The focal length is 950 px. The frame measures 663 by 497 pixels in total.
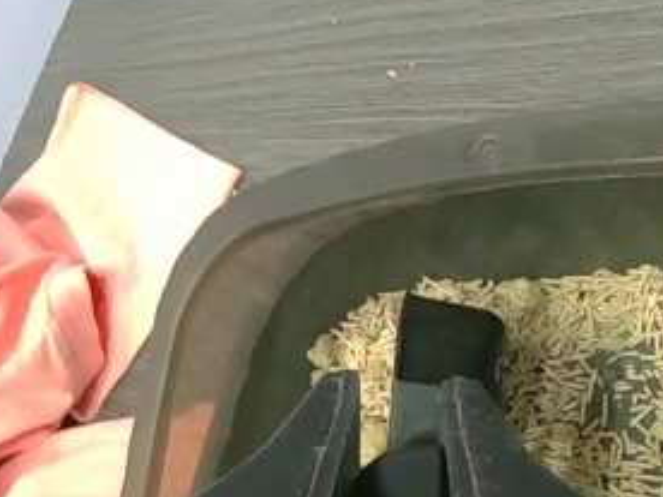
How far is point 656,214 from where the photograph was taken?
0.248 meters

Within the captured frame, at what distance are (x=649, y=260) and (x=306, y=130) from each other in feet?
0.675

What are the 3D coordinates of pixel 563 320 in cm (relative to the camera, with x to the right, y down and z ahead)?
(7.2, 2.2, 28.7)

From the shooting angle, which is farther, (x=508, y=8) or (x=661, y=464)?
(x=508, y=8)

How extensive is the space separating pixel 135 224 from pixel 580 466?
290 mm

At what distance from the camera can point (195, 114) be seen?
0.500m

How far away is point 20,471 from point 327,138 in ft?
0.679

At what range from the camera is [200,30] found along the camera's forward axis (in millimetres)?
530

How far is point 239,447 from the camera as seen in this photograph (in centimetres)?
27.5

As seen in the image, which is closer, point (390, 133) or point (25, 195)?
point (390, 133)

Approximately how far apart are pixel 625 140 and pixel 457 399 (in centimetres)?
7.7

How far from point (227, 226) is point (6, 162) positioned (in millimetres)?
418

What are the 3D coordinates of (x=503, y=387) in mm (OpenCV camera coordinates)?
(54, 44, 292)

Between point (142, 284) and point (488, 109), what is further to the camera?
point (142, 284)

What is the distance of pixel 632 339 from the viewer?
0.270 m

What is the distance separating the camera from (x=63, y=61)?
63.2 centimetres

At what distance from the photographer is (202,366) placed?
0.267 metres

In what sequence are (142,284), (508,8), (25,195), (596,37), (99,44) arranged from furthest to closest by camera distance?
(99,44)
(25,195)
(142,284)
(508,8)
(596,37)

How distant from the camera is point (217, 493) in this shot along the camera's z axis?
0.096 metres

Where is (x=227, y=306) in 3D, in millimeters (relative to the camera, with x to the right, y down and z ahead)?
(-29, 16, 269)

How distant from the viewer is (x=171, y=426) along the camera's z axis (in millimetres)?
263

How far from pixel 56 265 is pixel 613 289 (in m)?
0.300

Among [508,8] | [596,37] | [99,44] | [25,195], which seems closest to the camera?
[596,37]
